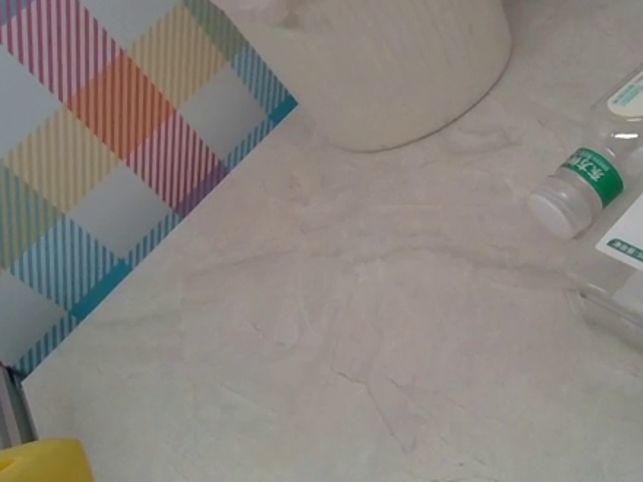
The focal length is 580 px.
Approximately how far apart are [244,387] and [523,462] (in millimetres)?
226

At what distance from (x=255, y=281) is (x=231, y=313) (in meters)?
0.036

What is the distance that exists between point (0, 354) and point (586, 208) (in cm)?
64.9

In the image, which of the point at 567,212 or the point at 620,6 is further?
the point at 620,6

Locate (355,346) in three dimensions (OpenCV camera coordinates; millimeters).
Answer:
(25, 78, 419)

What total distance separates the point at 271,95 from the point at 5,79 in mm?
302

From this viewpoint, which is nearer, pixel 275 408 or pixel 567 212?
pixel 567 212

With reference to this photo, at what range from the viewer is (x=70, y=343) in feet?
2.075

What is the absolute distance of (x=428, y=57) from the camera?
0.477 meters

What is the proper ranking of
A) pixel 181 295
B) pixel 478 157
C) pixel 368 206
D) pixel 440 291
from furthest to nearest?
pixel 181 295
pixel 368 206
pixel 478 157
pixel 440 291

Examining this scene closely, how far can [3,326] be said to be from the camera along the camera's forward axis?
0.675 m

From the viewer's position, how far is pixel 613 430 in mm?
289

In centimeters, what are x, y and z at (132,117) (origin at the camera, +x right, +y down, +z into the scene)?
(-21.6, -14.1, 67.7)

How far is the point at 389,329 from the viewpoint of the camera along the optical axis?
1.355ft

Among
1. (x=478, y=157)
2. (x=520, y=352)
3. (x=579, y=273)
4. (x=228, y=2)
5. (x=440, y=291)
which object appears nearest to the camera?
(x=579, y=273)

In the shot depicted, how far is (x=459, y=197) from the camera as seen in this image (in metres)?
0.461

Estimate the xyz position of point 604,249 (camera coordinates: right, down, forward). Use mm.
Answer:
(153, 4, 298)

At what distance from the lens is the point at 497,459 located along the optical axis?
0.313 m

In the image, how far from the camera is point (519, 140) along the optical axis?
46.6cm

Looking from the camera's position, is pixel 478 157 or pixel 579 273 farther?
pixel 478 157

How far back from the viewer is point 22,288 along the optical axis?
2.208 feet

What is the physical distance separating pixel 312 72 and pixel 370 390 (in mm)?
275

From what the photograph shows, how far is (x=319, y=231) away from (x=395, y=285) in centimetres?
11.8
